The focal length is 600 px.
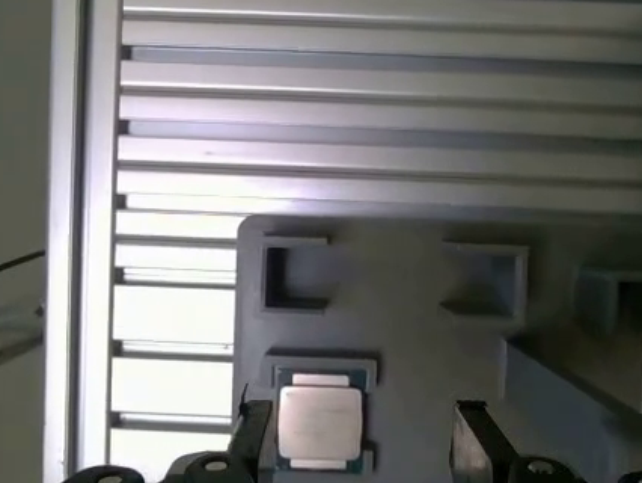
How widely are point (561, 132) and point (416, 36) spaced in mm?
92

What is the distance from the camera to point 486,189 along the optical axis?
0.319 metres

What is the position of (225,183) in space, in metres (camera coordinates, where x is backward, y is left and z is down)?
(-0.320, 0.051, -0.031)

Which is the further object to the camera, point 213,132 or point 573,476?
point 213,132

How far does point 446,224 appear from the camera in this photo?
1.031 ft

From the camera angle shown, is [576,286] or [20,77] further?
[20,77]

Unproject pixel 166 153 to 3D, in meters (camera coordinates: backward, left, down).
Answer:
(-0.319, 0.083, -0.047)

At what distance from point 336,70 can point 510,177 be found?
10.9 cm

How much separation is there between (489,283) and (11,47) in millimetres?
1169

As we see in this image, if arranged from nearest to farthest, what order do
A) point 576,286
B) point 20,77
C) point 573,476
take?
point 573,476 → point 576,286 → point 20,77

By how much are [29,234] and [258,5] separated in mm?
1020

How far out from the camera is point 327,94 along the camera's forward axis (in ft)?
1.043

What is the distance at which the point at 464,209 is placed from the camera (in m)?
0.319

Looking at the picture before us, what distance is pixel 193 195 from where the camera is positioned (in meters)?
0.321

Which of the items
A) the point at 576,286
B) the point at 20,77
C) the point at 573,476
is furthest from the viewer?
the point at 20,77

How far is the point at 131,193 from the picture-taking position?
321 millimetres

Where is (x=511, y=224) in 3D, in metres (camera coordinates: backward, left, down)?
(-0.318, -0.102, -0.009)

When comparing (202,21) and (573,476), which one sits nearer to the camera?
(573,476)

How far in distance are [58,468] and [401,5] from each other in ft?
1.023

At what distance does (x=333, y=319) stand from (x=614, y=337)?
0.491 ft

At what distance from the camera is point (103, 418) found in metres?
0.325

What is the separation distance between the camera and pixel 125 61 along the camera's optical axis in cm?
31.7

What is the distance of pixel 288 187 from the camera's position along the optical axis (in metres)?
0.320
